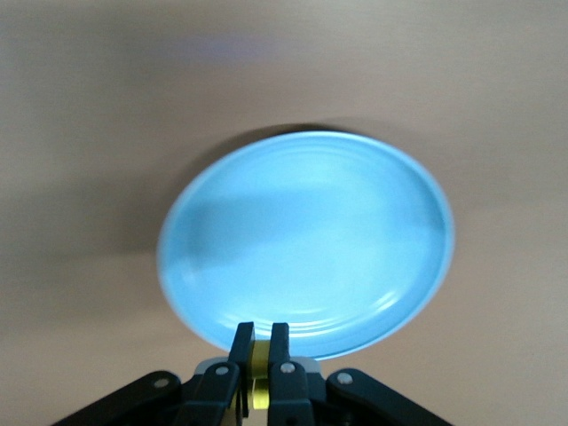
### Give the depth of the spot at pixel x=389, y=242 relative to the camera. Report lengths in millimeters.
Close to 253mm.

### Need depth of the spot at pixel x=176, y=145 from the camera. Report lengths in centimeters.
Maybe 20.7cm.

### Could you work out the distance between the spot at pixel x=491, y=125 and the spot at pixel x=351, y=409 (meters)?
0.197m or so.

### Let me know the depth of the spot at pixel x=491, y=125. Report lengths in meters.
It's roughly 0.217m from the lens.

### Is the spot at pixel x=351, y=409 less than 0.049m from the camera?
no

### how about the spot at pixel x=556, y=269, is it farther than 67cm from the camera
no

